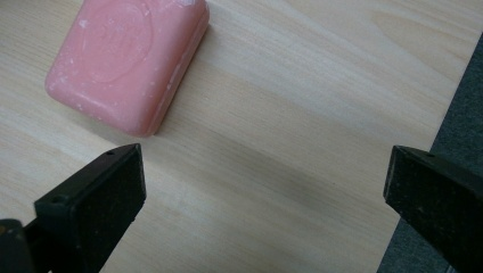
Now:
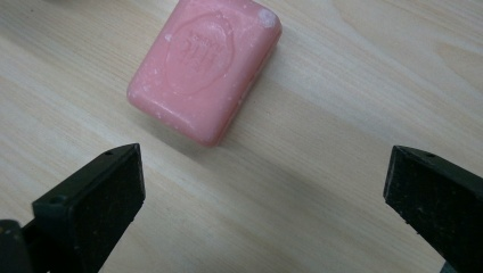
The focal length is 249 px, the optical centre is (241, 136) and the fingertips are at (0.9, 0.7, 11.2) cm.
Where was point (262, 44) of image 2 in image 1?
[184, 24]
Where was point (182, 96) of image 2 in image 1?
[102, 84]
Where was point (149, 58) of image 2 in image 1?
[65, 47]
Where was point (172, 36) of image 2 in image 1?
[87, 22]
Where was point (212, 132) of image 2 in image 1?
[138, 120]
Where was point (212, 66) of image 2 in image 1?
[132, 51]
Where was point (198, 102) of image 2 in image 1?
[119, 90]
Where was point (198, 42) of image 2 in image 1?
[115, 26]
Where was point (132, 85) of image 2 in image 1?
[49, 78]
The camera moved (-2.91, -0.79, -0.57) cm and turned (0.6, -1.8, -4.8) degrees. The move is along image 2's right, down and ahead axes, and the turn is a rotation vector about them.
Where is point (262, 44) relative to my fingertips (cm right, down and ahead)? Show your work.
In image 1: (184, 24)
Lens distortion: small
Without the rotation = (184, 24) rotated by (-0.6, 1.8, 4.8) degrees = (202, 24)
Disparity in x = 202 - 262 = -60 px
Pixels from centre = 202 - 241 = -39 px
Depth = (focal length * move right - pixels from centre * move ahead) / disparity = (249 * (-2.91) - (-39) * (-0.57)) / (-60) = (-724.59 - 22.23) / (-60) = -746.82 / (-60) = 12.4 cm
Right of the camera = (x - centre x) * depth / focal length = (262 - 241) * 12.4 / 249 = 1.0 cm
Down from the camera = (y - centre y) * depth / focal length = (44 - 136) * 12.4 / 249 = -4.6 cm
Offset = (right, down, depth) - fingertips = (1.0, -4.6, 12.4) - (0.9, 0.7, 11.2) = (0.1, -5.3, 1.2) cm
Between the fingers? no
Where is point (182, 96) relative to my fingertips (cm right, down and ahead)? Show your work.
In image 1: (102, 84)
Lens distortion: small
Without the rotation = (102, 84) rotated by (-0.6, 1.8, 4.8) degrees = (117, 77)
Disparity in x = 117 - 182 = -65 px
Pixels from centre = 117 - 241 = -124 px
Depth = (focal length * move right - pixels from centre * move ahead) / disparity = (249 * (-2.91) - (-124) * (-0.57)) / (-65) = (-724.59 - 70.68) / (-65) = -795.27 / (-65) = 12.2 cm
Right of the camera = (x - centre x) * depth / focal length = (182 - 241) * 12.2 / 249 = -2.9 cm
Down from the camera = (y - centre y) * depth / focal length = (96 - 136) * 12.2 / 249 = -2.0 cm
Offset = (right, down, depth) - fingertips = (-2.9, -2.0, 12.2) - (0.9, 0.7, 11.2) = (-3.8, -2.7, 1.0) cm
Between the fingers? no
